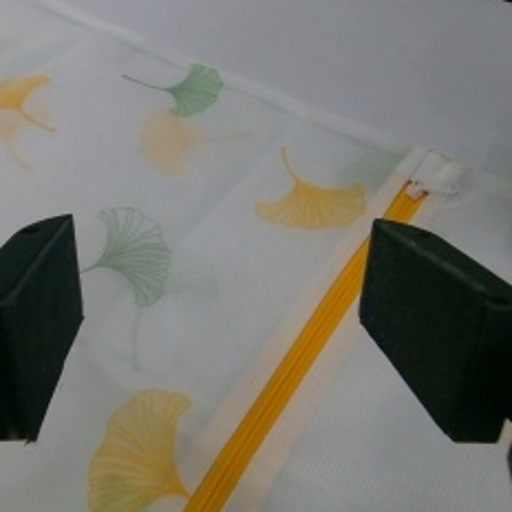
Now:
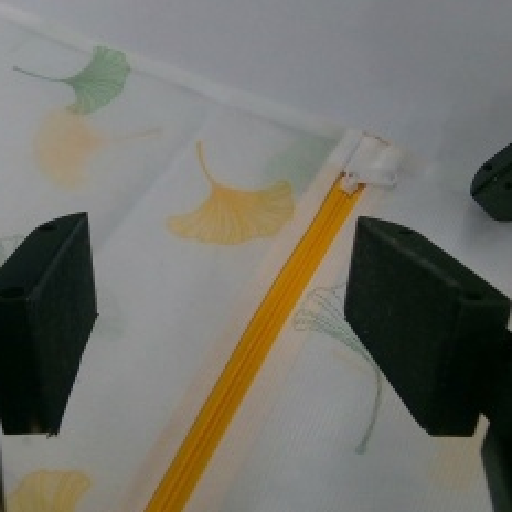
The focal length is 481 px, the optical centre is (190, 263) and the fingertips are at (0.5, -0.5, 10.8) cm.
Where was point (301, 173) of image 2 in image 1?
[372, 178]
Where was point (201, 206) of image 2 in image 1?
[286, 197]
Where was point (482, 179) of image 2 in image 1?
out of view
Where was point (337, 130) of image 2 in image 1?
[405, 146]
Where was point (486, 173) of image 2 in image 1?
out of view
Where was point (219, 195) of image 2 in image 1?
[301, 189]
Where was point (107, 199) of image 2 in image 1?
[202, 186]
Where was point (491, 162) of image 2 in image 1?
out of view
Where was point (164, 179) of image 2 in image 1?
[252, 174]
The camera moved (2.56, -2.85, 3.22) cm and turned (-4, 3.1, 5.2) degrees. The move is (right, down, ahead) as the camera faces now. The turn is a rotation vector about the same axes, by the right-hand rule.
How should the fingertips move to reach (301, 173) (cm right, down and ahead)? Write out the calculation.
In image 1: (372, 178)
Lens distortion: small
With the camera's turn undone = (372, 178) rotated by (4, -3.1, -5.2) degrees = (336, 130)
Disparity in y = 130 − 173 = -43 px
Pixels from centre = 130 − 263 = -133 px
Depth = (focal length × move down − pixels from centre × move ahead) ÷ disparity = (481 × (-2.85) − (-133) × 3.22) ÷ (-43) = (-1370.85 − (-428.26)) ÷ (-43) = -942.59 ÷ (-43) = 21.9 cm
Right of the camera = (x − centre x) × depth ÷ focal length = (301 − 190) × 21.9 ÷ 481 = 5.1 cm
Down from the camera = (y − centre y) × depth ÷ focal length = (173 − 263) × 21.9 ÷ 481 = -4.1 cm
Offset = (right, down, depth) − fingertips = (5.1, -4.1, 21.9) − (0.5, -0.5, 10.8) = (4.6, -3.6, 11.1) cm
Would closing now pinch that exact spot? no
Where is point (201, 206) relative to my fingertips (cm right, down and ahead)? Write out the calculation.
In image 1: (286, 197)
Lens distortion: small
With the camera's turn undone = (286, 197) rotated by (4, -3.1, -5.2) degrees = (252, 156)
Disparity in x = 252 − 201 = 51 px
Pixels from centre = 252 − 190 = 62 px
Depth = (focal length × move right − pixels from centre × move ahead) ÷ disparity = (481 × 2.56 − 62 × 3.22) ÷ 51 = (1231.36 − 199.64) ÷ 51 = 1031.72 ÷ 51 = 20.2 cm
Right of the camera = (x − centre x) × depth ÷ focal length = (201 − 190) × 20.2 ÷ 481 = 0.5 cm
Down from the camera = (y − centre y) × depth ÷ focal length = (206 − 263) × 20.2 ÷ 481 = -2.4 cm
Offset = (right, down, depth) − fingertips = (0.5, -2.4, 20.2) − (0.5, -0.5, 10.8) = (0.0, -1.9, 9.4) cm
Would closing now pinch that exact spot? no
